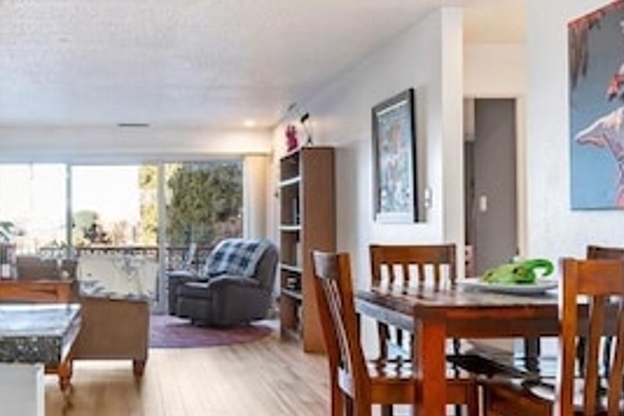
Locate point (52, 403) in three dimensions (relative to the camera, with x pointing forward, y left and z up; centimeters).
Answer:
(393, 157, -119)

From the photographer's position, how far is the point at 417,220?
4.45 m

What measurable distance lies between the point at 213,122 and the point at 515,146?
11.0 feet

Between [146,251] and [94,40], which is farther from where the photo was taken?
[146,251]

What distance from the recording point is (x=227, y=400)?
169 inches

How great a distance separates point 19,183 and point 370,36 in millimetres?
5403

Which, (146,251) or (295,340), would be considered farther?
(146,251)

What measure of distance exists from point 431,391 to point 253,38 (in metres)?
2.96

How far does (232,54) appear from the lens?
494 centimetres

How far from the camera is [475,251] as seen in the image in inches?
239

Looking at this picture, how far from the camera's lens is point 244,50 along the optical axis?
4833 mm

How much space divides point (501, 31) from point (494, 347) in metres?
2.08

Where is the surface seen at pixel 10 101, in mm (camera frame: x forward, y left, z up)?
(6245, 2907, 1041)

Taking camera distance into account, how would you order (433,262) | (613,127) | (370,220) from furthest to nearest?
(370,220), (433,262), (613,127)

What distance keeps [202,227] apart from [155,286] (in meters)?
0.96

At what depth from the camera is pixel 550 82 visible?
3334mm

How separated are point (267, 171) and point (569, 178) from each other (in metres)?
5.88

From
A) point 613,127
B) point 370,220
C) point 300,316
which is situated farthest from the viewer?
point 300,316

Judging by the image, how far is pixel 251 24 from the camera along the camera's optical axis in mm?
4227

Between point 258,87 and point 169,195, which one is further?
point 169,195

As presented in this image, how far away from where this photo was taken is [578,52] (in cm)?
309

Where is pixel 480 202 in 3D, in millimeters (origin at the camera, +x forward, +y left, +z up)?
(6184, -1302, 38)

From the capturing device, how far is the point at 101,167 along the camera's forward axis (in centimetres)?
848
